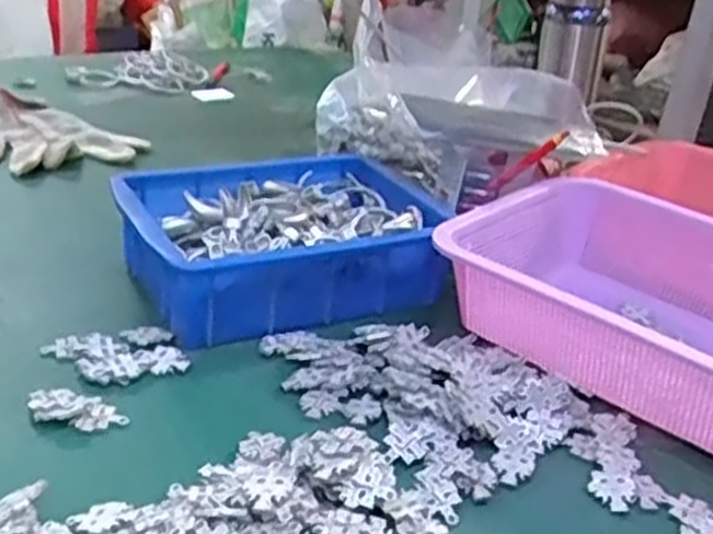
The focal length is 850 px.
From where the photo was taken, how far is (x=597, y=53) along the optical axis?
849 millimetres

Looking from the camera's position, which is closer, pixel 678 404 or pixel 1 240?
pixel 678 404

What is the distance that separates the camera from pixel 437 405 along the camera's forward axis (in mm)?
529

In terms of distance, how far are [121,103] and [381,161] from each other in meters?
0.442

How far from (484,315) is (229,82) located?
2.178ft

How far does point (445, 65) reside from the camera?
818 mm

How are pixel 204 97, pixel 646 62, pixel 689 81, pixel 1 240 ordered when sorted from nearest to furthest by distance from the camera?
pixel 1 240
pixel 689 81
pixel 204 97
pixel 646 62

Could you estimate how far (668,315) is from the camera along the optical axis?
0.691 m

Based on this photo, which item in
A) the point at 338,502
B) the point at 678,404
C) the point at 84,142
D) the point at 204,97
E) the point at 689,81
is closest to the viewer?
the point at 338,502

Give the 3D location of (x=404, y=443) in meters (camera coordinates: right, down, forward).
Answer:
(0.029, 0.107, 0.511)

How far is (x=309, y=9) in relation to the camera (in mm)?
2253

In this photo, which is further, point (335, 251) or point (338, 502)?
point (335, 251)

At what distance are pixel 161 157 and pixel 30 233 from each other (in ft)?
0.687

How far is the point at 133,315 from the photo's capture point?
624 mm

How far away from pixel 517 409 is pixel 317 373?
0.133 m

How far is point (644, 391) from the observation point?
549mm

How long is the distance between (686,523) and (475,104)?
413 millimetres

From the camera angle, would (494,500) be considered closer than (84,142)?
Yes

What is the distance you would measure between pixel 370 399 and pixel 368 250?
122 millimetres

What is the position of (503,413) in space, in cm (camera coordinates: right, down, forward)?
(9.3, 9.3, 53.9)

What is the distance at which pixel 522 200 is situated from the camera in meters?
0.716

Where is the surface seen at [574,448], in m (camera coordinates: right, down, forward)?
(0.137, 0.114, 0.532)

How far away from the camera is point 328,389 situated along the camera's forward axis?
55.4cm
